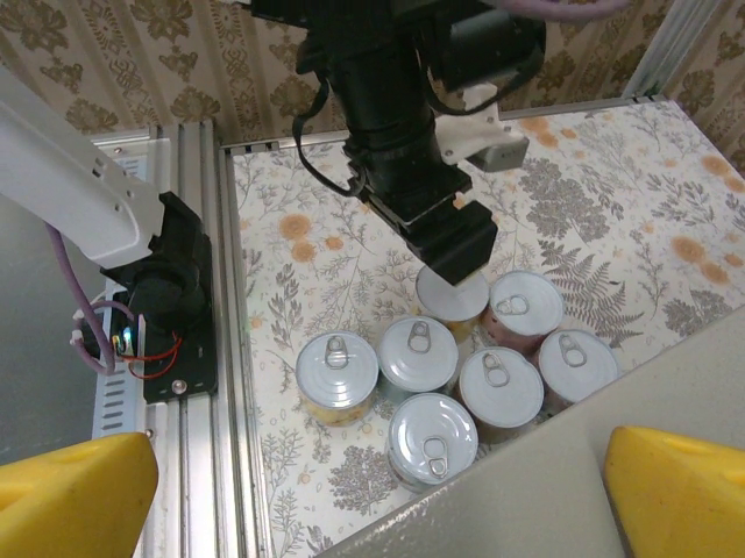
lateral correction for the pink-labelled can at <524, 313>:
Right.
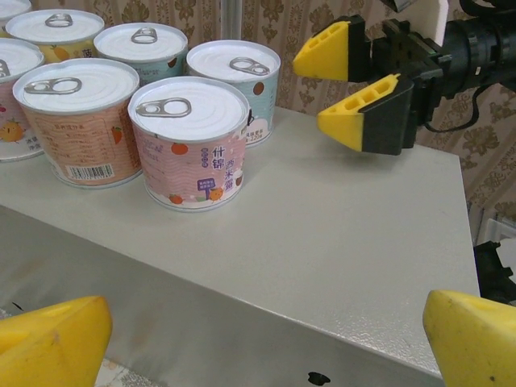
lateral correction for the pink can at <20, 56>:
Left.
